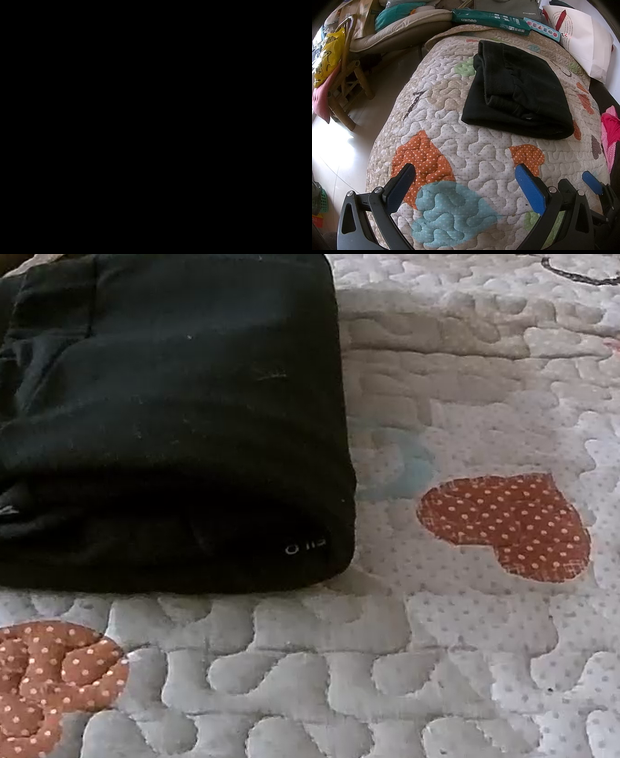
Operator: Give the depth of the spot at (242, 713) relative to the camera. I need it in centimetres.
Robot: It's roughly 14.4 centimeters from the lens.
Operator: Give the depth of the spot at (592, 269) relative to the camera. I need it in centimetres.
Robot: It's roughly 37.3 centimeters from the lens.
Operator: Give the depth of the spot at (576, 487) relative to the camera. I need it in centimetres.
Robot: It's roughly 20.9 centimeters from the lens.
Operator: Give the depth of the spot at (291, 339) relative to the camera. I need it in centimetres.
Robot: It's roughly 18.7 centimeters from the lens.
